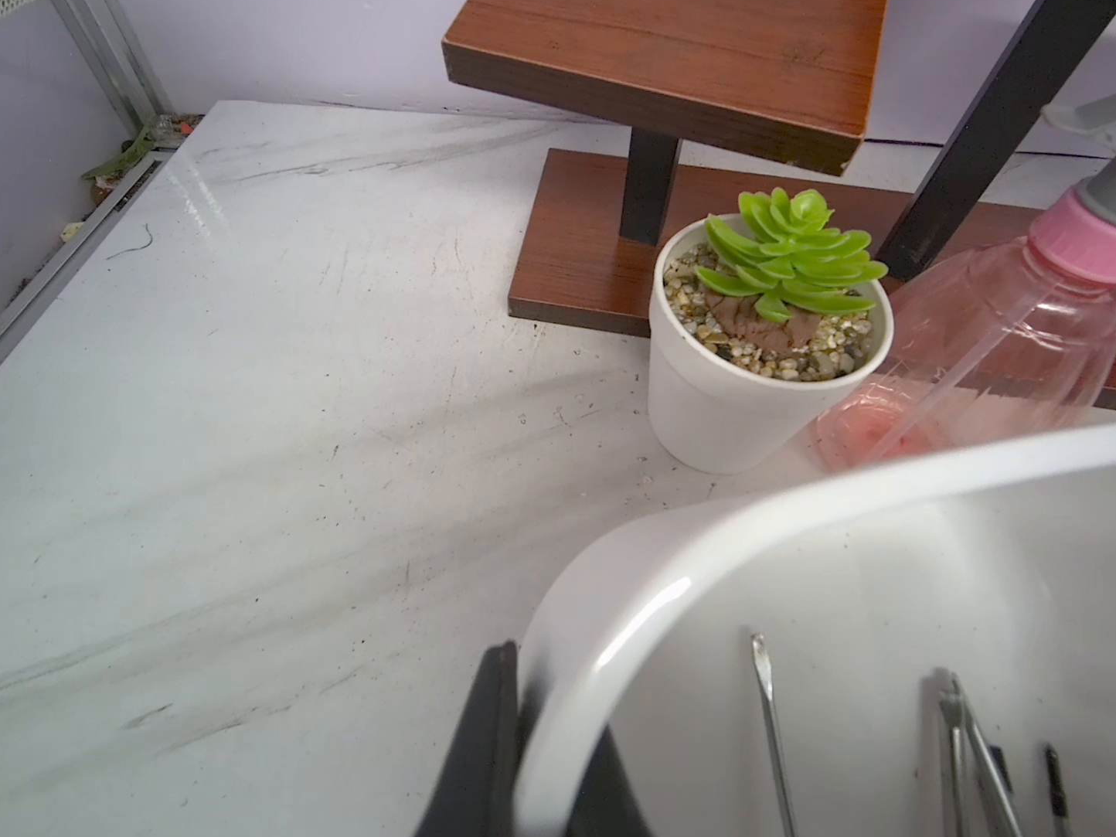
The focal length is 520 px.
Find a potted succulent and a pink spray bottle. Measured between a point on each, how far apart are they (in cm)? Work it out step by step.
Potted succulent: pixel (771, 314), depth ≈ 19.5 cm
Pink spray bottle: pixel (1008, 318), depth ≈ 18.6 cm
Gap in the image plane ≈ 8.1 cm
Depth gap = 19.5 − 18.6 = 0.9 cm
Distance = √(gap in the image plane² + depth gap²) = √(8.1² + 0.9²) = 8.1 cm
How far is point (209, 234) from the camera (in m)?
0.361
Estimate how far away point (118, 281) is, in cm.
33.5
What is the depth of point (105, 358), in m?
0.300
